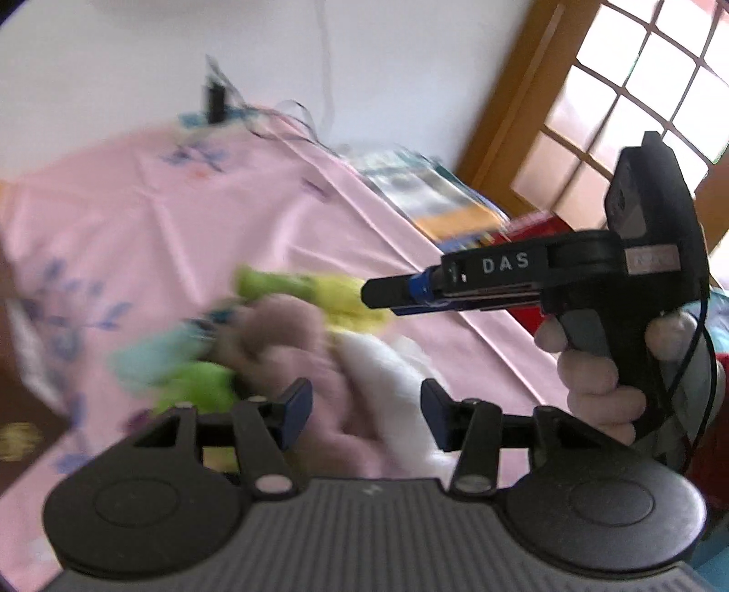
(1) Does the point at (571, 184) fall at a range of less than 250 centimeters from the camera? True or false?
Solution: true
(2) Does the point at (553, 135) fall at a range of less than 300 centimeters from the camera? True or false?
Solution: true
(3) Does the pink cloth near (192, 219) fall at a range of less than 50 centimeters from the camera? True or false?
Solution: true
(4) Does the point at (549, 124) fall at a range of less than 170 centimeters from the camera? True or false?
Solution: true
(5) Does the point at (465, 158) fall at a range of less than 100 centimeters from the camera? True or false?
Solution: false
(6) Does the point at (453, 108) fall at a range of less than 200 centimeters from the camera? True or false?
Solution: true
